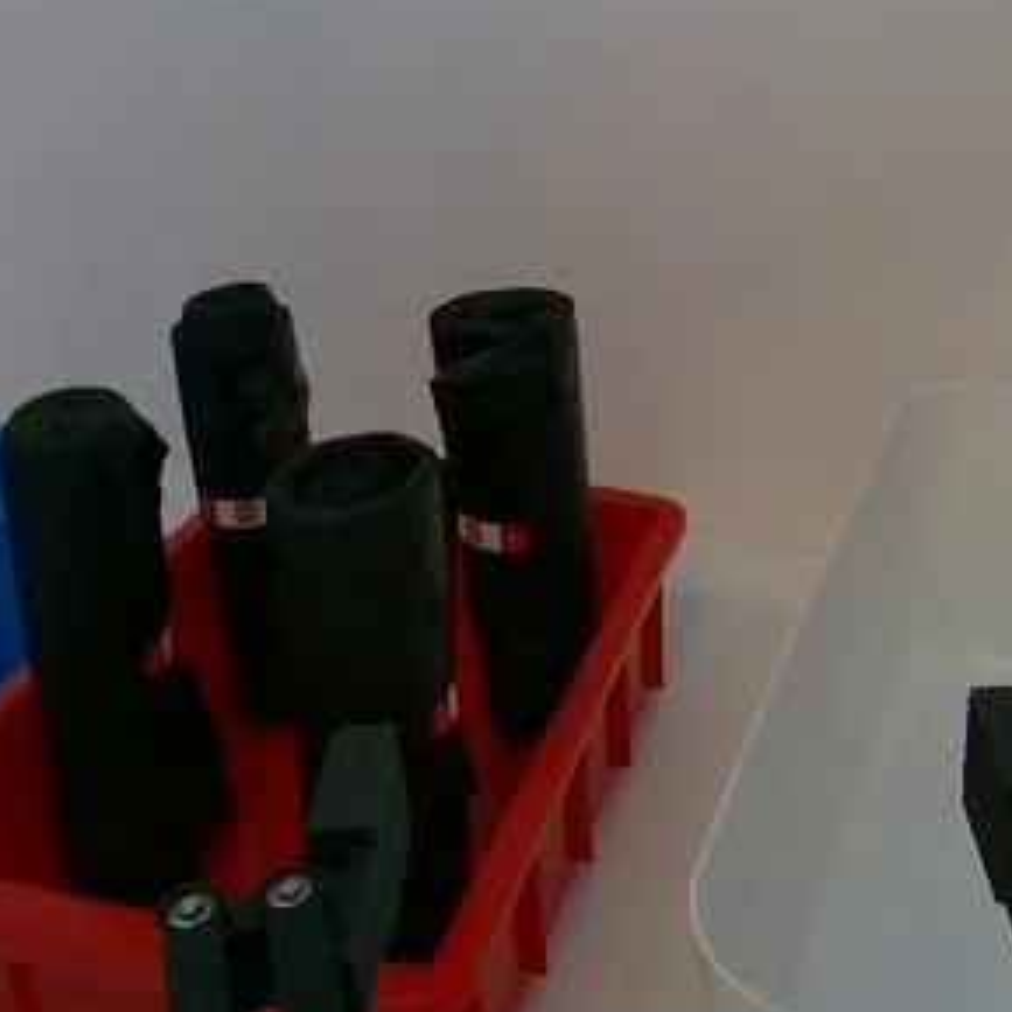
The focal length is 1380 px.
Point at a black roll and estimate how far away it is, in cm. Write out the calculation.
Position in the image: (141, 789)
Edges: (30, 661), (165, 636)
Size in the image = sqrt((165 - 30)**2 + (661 - 636)**2) = 137 px
Real size ~ 3.6 cm
Distance = focal length * real size / size in the image = 1380 * 3.6 / 137 = 36.3 cm
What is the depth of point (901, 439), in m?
0.480
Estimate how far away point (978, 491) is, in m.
0.507
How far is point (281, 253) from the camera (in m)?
0.637
